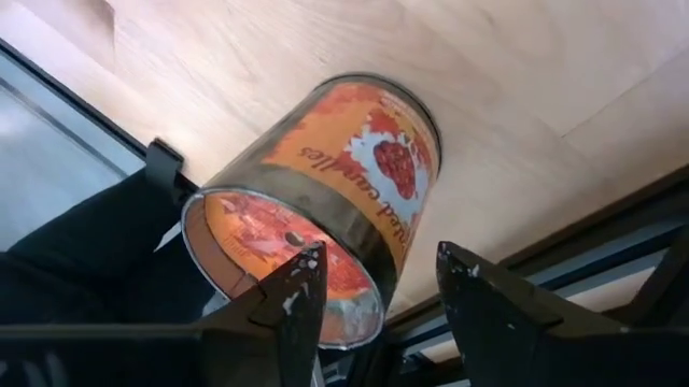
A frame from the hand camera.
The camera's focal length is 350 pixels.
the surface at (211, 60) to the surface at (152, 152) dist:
10.2 cm.
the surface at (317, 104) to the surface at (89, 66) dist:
19.6 cm.
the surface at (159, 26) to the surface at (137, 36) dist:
2.2 cm.
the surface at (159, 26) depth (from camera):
18.8 cm.
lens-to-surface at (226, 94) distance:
19.9 cm.
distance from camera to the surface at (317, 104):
13.4 cm.
